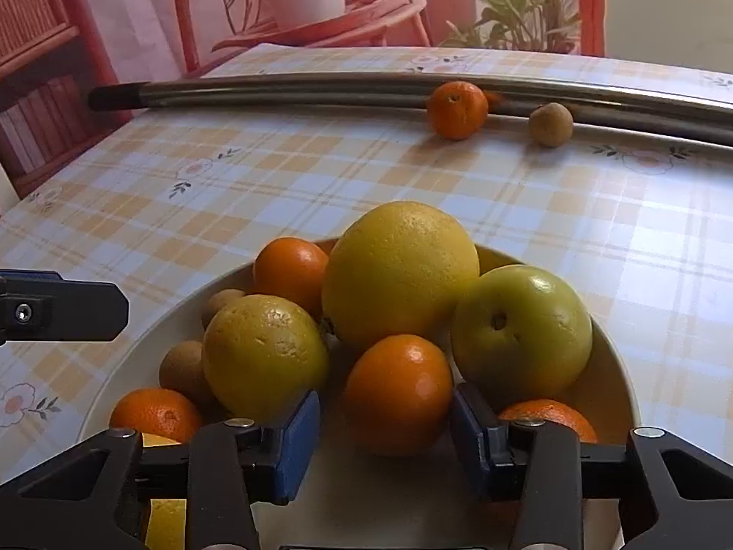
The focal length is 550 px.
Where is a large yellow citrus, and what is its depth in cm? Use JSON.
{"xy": [404, 262], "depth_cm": 18.6}
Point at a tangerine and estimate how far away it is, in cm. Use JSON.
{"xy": [456, 107], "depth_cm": 33.0}
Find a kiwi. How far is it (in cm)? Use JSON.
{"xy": [181, 371], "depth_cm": 20.2}
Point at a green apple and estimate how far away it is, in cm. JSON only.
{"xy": [521, 328], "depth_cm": 16.1}
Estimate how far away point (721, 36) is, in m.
1.068
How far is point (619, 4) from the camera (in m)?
1.141
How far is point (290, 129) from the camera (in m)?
0.418
